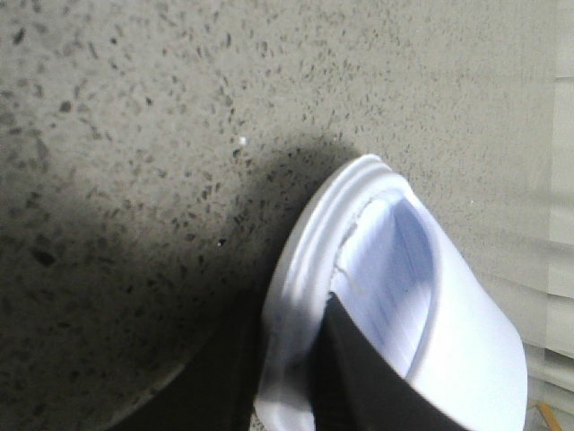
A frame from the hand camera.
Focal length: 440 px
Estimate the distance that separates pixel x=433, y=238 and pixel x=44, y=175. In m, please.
roughly 0.121 meters
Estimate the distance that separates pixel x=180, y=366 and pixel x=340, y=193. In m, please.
roughly 0.062 meters
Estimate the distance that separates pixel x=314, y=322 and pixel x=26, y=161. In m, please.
roughly 0.065 meters
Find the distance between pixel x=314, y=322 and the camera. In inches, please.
I'd estimate 3.9 inches.
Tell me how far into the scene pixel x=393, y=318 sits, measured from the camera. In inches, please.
6.2 inches from the camera.
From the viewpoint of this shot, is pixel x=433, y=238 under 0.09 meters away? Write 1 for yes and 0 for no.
0
